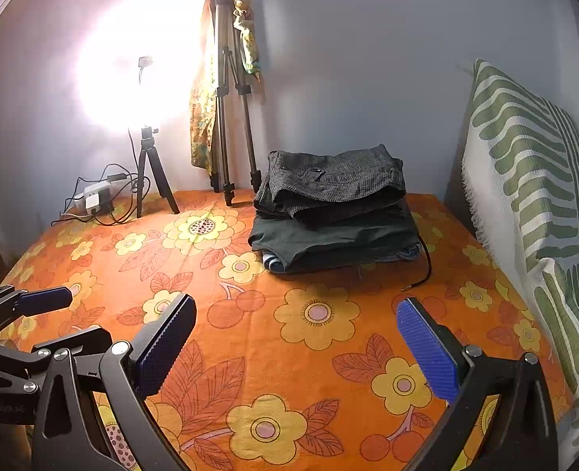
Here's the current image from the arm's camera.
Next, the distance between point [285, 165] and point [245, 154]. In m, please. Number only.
0.18
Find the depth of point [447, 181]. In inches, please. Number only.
23
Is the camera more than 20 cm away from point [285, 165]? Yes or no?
Yes
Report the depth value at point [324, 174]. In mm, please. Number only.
418
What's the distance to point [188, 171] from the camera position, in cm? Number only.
57
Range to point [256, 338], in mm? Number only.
262
